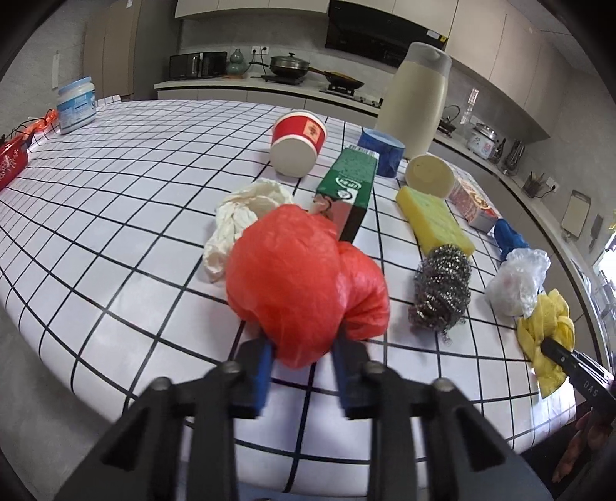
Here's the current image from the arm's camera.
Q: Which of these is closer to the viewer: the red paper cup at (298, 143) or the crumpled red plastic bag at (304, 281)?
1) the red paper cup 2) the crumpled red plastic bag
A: 2
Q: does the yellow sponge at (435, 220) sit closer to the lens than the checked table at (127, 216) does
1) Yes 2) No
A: 2
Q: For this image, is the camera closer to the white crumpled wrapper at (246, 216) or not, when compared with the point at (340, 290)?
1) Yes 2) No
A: 2
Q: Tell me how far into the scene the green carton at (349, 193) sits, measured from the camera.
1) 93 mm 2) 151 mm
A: 2
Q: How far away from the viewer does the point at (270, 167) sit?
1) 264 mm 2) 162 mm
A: 1
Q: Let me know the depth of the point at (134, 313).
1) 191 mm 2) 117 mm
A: 2
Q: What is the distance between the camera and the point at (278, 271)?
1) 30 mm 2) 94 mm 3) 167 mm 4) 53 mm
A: 2
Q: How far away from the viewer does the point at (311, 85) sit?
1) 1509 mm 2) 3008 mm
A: 1
